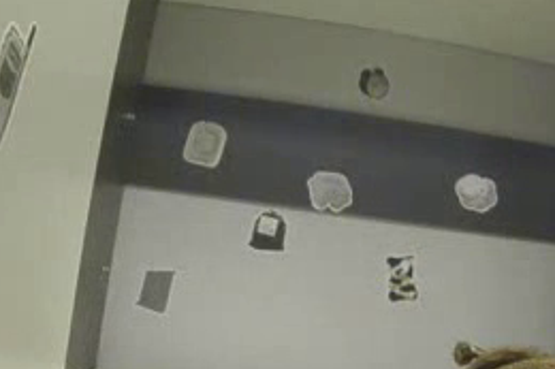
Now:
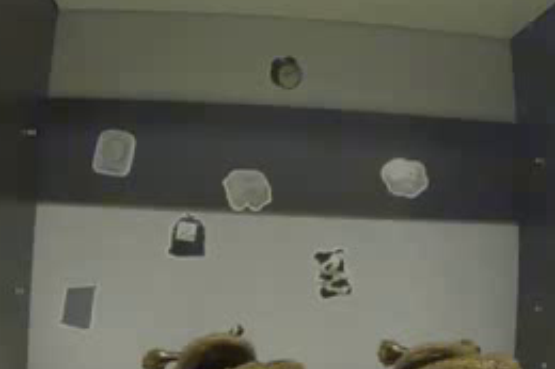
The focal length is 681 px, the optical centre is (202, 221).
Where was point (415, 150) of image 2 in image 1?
[488, 168]
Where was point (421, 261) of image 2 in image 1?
[484, 273]
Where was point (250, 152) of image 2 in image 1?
[334, 156]
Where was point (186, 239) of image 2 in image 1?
[267, 234]
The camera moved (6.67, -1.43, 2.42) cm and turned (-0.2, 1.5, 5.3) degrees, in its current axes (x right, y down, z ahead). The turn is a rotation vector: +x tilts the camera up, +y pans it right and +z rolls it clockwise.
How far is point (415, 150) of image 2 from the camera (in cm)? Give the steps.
In image 1: (488, 168)
Lens distortion: too large to triangulate
Depth ≈ 71.7 cm
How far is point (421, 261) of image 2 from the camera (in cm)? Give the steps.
In image 1: (484, 273)
Lens distortion: too large to triangulate
Depth ≈ 70.7 cm
